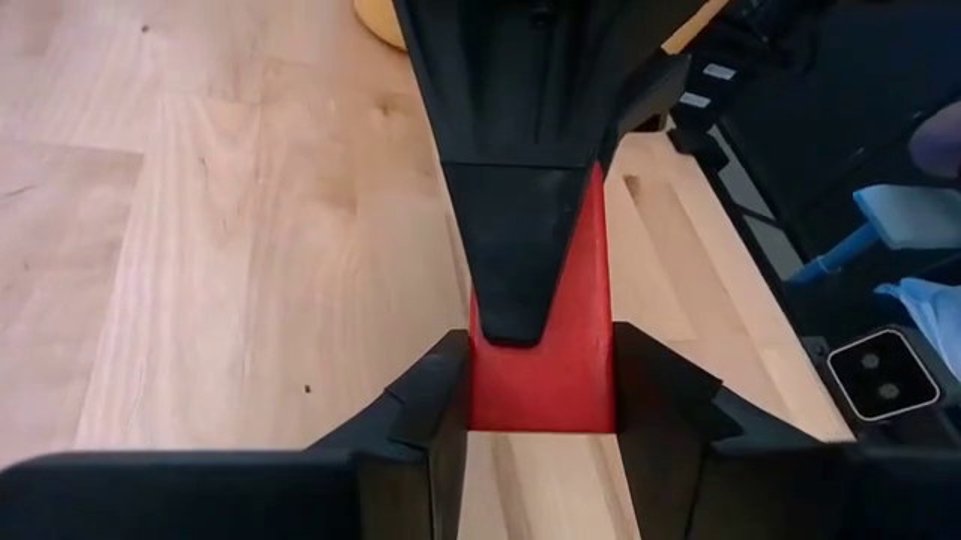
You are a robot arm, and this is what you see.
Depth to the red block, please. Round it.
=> Roughly 9 centimeters
